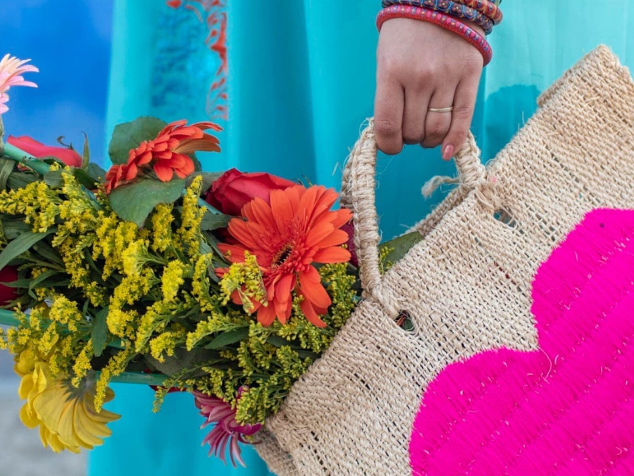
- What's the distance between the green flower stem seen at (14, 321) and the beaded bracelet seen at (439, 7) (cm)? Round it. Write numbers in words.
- thirty-two centimetres
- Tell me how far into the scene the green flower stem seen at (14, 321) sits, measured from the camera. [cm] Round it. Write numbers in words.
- ninety-one centimetres
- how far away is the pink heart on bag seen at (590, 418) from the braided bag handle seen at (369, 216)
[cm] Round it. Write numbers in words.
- nineteen centimetres
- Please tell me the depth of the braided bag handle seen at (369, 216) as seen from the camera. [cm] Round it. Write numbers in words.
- ninety-four centimetres
